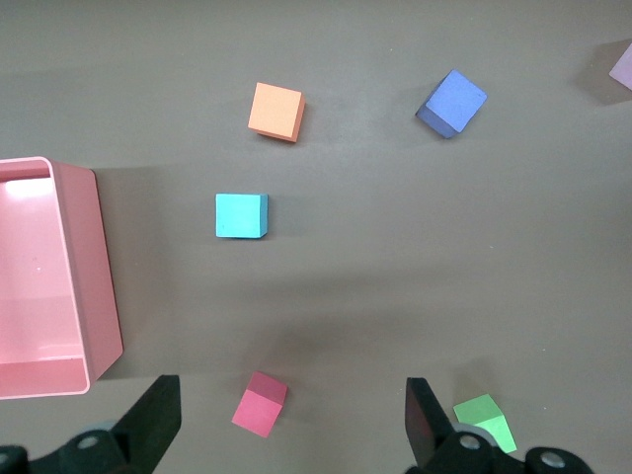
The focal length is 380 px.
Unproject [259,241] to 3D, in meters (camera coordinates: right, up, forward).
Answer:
(-0.092, 0.000, 0.587)

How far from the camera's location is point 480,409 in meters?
0.581

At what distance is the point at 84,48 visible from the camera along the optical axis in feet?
1.824

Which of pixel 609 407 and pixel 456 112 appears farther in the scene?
pixel 609 407

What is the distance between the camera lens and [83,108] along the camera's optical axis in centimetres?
56.8

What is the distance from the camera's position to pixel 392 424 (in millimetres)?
620

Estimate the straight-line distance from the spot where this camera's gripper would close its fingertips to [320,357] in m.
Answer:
0.461

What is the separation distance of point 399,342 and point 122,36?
618mm

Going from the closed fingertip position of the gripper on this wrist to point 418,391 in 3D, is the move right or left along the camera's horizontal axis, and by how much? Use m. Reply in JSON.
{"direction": "right", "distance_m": 0.046}

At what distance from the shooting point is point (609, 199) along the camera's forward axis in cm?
56.2

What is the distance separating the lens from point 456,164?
1.847 ft

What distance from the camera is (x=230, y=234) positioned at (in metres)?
0.508

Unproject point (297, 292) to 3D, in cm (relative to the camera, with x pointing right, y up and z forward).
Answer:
(-3.3, -8.0, 59.6)

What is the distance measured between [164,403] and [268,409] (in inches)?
18.18

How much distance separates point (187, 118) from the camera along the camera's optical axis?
22.26 inches

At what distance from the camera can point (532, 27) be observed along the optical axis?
53.4 cm

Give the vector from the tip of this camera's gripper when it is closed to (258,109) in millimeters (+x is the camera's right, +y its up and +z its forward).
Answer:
(-70, 237, 341)

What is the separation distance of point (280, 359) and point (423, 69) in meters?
0.488

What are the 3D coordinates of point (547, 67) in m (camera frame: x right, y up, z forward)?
(0.326, 0.248, 0.541)

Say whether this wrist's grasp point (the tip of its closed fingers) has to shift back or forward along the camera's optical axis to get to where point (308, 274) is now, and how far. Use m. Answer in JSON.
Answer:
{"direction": "forward", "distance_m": 0.427}

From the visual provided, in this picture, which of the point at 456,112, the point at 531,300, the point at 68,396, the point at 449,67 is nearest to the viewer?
the point at 456,112

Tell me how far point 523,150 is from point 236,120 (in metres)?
0.425

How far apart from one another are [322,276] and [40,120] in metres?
0.486

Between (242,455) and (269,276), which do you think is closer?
(269,276)

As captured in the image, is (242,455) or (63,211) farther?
(242,455)

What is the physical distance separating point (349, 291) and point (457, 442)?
1.606 ft

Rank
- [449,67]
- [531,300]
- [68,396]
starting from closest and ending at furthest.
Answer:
[449,67] < [531,300] < [68,396]
